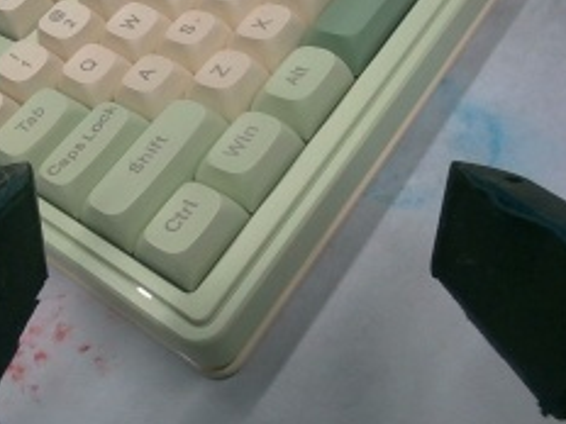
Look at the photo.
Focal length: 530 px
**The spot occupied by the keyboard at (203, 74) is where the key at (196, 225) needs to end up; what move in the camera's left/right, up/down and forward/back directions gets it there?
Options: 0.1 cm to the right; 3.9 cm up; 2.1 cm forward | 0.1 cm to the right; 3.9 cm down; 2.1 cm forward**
0.1 cm to the right; 3.9 cm up; 2.1 cm forward

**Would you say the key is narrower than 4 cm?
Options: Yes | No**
Yes

